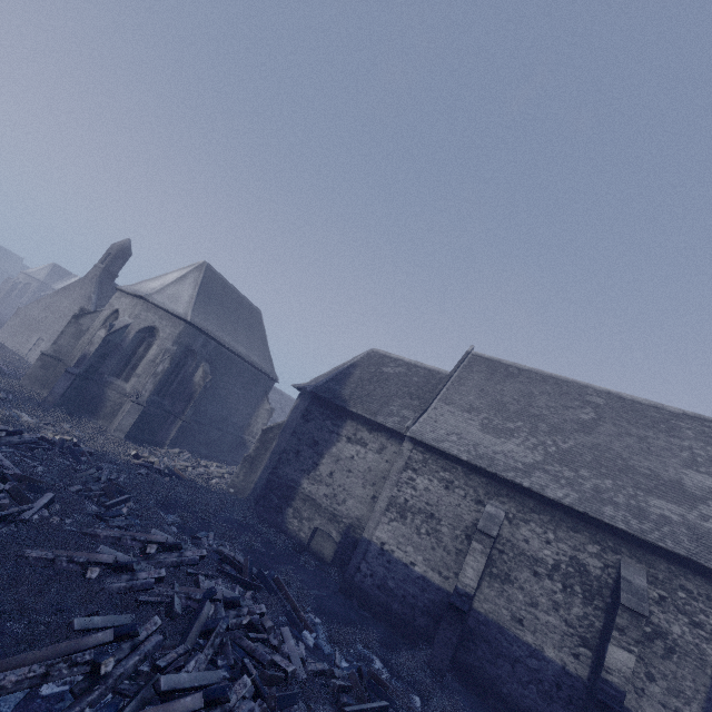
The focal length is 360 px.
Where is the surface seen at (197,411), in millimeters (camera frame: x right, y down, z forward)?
(-10813, 3756, 24281)

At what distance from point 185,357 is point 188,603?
1719cm

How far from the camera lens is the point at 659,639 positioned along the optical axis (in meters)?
10.7

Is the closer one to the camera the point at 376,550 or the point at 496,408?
the point at 376,550

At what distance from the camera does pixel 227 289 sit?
26734 millimetres

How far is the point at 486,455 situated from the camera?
1468 cm

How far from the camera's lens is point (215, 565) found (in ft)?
36.3

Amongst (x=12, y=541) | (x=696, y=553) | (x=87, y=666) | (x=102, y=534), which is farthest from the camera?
(x=696, y=553)

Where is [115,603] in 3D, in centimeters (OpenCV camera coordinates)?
(-504, 518, 745)

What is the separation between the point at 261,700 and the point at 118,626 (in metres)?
3.00

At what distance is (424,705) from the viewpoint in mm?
9719

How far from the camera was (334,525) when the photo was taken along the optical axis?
53.9 ft

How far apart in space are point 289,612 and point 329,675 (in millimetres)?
2509

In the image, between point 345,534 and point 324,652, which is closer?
point 324,652

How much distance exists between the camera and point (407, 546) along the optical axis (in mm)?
14289

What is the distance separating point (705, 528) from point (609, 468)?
9.92ft

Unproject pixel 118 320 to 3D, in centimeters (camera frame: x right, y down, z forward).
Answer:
(-1353, -200, 2028)

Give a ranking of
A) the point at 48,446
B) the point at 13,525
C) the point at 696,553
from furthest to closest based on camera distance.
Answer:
1. the point at 48,446
2. the point at 696,553
3. the point at 13,525

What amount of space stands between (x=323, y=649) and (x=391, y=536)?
5.46 meters

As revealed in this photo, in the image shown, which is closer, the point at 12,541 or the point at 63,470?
the point at 12,541

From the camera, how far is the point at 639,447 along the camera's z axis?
14578 mm

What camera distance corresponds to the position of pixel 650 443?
14703mm

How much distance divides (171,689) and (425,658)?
30.3 feet
